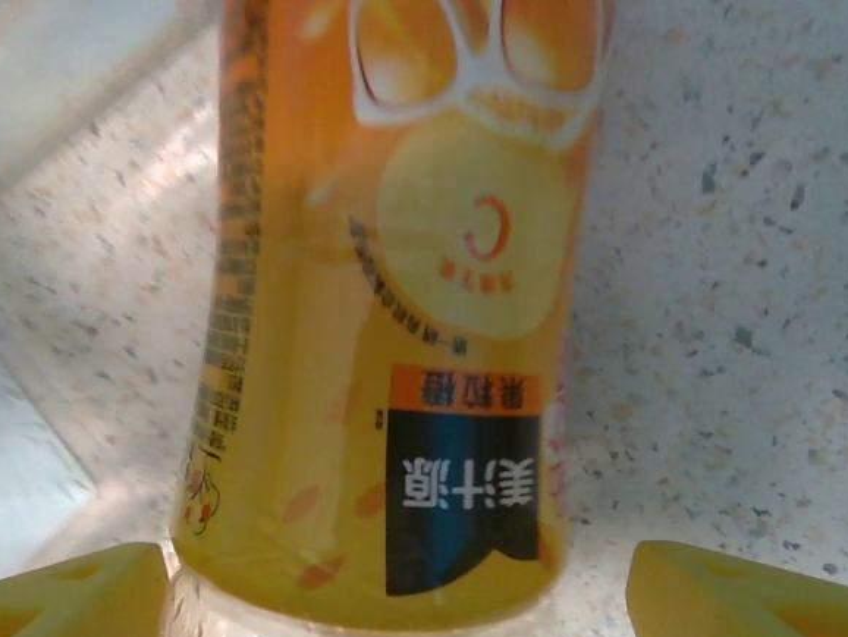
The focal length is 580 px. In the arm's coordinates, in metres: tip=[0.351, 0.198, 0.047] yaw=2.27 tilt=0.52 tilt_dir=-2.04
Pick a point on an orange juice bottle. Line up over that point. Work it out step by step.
Orange juice bottle: at (371, 529)
Going straight down, the gripper lands at: (396, 571)
Offset right in the image ≈ 0.003 m
Offset up in the image ≈ 0.014 m
Image right, in the arm's axes = (cos(yaw), sin(yaw)) = (cos(2.27), sin(2.27)) = (-0.644, 0.765)
Image up, in the arm's axes = (-sin(yaw), cos(yaw)) = (-0.765, -0.644)
Move = offset right × image right + offset up × image up = 0.003 × (-0.644, 0.765) + 0.014 × (-0.765, -0.644) = (-0.013, -0.007) m
Goal = tip + move = (0.351, 0.198) + (-0.013, -0.007) = (0.338, 0.191) m
Distance to move = √((-0.013)² + (-0.007)²) = 0.015 m
Lined up to begin with (within 0.02 m)? 0.015 < 0.02, so yes
